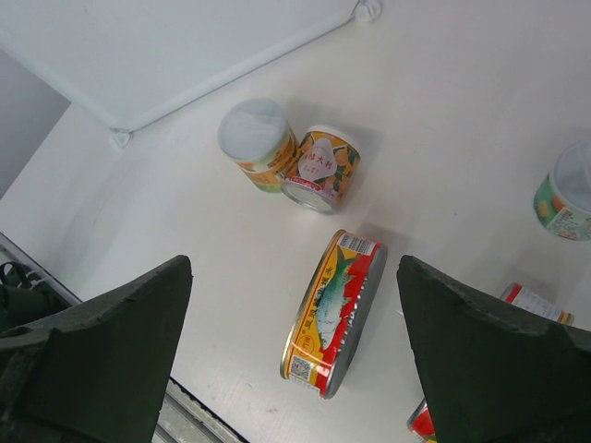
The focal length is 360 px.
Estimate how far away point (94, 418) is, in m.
0.080
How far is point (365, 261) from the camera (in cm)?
30.6
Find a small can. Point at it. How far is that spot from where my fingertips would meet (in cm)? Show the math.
Where the fingertips would meet: at (293, 262), depth ≈ 14.9 cm
Small can: at (255, 134), depth ≈ 36.7 cm
Ahead = object depth - fingertip depth = 36.7 - 14.9 = 21.8 cm
Right of the fingertips ≈ -4.2 cm
Down from the fingertips ≈ -10.5 cm
Straight-line distance = √(ahead² + right² + down²) = √(21.8² + (-4.2)² + (-10.5)²) = 24.6 cm
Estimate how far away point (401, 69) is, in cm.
44.2
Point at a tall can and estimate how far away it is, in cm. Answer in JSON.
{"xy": [563, 196], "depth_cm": 27.6}
